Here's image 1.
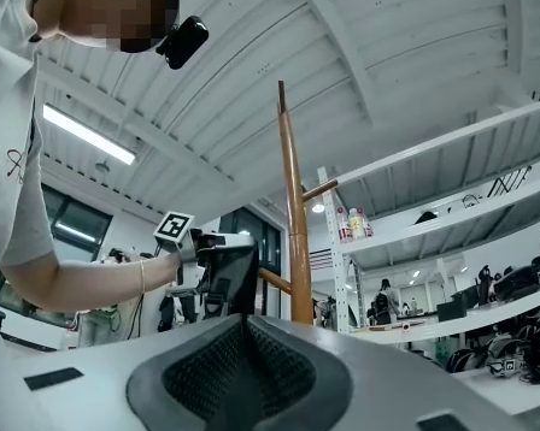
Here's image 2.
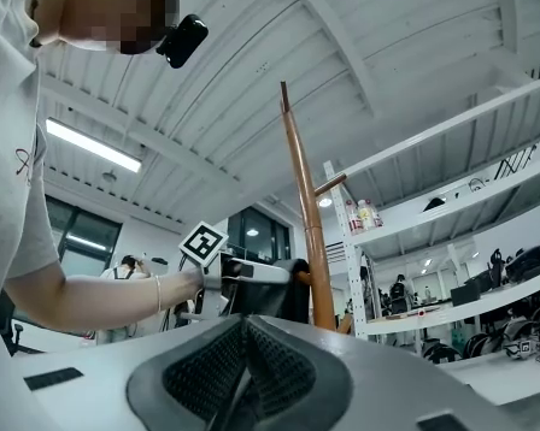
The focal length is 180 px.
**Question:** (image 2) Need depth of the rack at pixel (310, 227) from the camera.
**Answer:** 0.3 m

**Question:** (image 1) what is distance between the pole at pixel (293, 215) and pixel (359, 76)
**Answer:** 1.6 m

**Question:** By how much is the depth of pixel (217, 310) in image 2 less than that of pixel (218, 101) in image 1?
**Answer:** 1.3 m

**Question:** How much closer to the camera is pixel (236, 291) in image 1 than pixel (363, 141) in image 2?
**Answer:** 1.5 m

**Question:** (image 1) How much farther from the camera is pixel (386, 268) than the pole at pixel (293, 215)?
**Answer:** 0.9 m

